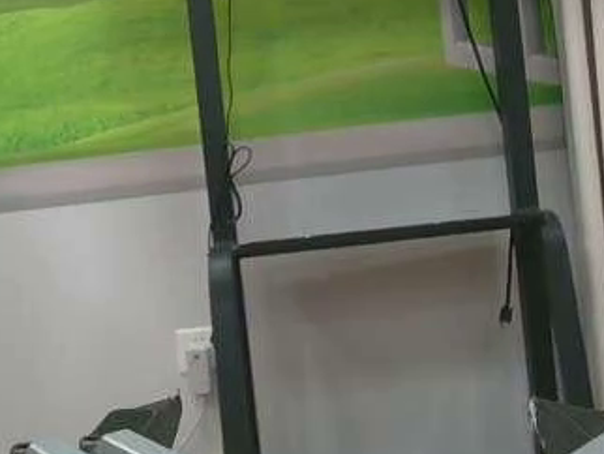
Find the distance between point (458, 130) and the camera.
137.0 cm
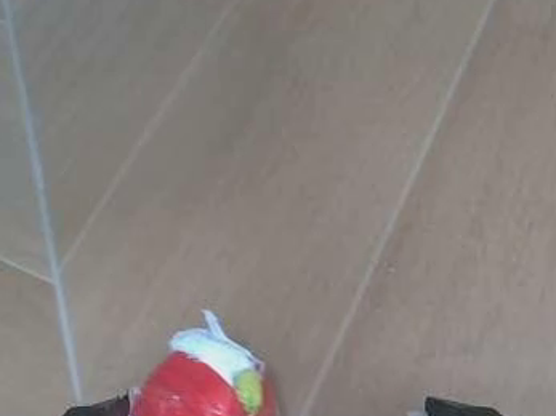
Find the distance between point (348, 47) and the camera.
34.8 cm
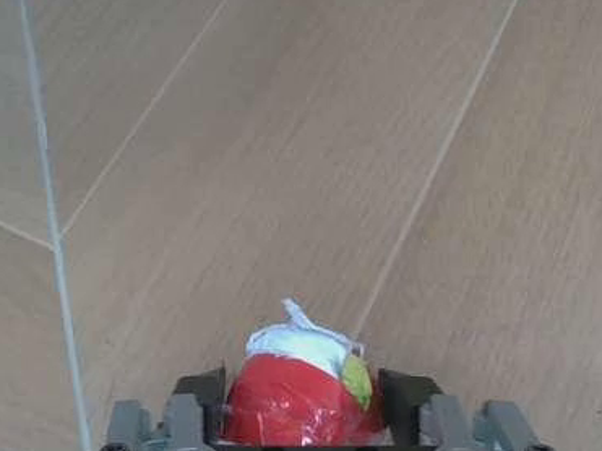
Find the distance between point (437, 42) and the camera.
30.4 cm
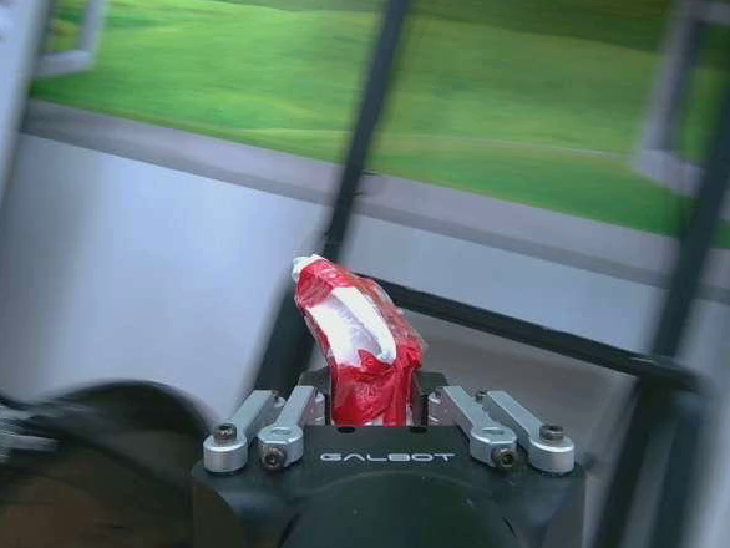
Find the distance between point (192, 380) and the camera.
101.5 cm
